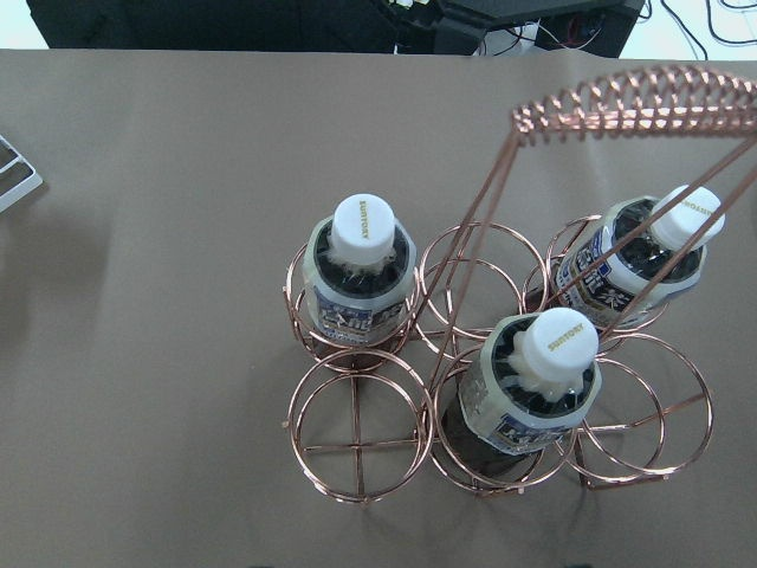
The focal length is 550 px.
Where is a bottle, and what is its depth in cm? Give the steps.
Pixel: (532, 383)
Edge pixels: (475, 358), (576, 424)
Size in pixels = sqrt((576 - 475)^2 + (424 - 358)^2) = 121 px
True size ≈ 6.1 cm
Distance = focal length * true size / size in pixels = 550 * 6.1 / 121 = 27.7 cm
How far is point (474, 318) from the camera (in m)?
0.472
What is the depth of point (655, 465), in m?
0.429
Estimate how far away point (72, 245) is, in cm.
48.0
